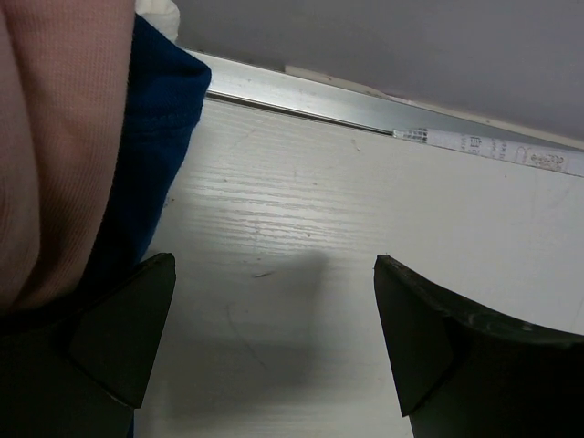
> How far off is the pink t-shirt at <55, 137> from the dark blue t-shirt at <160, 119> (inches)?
1.8
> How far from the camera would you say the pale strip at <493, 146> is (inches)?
8.6
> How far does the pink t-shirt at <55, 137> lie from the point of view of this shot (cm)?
9.2
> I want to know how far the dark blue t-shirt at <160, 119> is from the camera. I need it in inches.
5.2
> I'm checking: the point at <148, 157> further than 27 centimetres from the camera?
no
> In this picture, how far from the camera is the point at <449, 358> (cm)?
8.0
